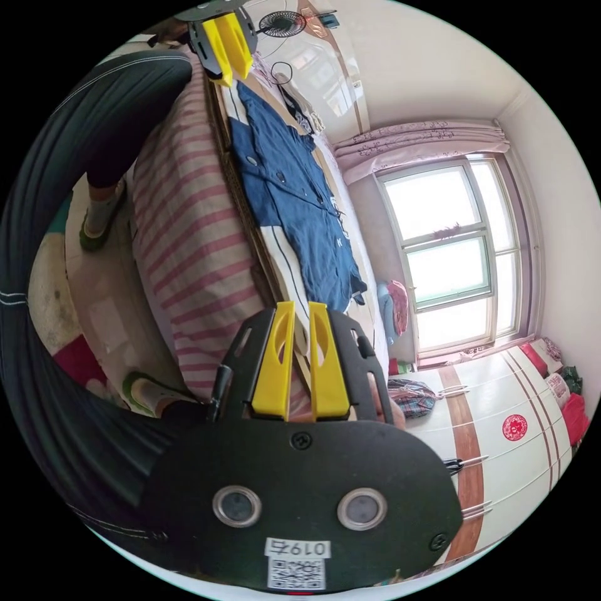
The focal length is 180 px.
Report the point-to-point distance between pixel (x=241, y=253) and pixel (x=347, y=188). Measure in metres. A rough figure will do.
~4.0 metres
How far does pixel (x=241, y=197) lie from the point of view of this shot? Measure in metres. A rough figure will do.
~0.4 metres
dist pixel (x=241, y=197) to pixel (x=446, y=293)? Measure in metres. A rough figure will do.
~5.0 metres
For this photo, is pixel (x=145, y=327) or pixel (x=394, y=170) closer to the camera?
Pixel (x=145, y=327)
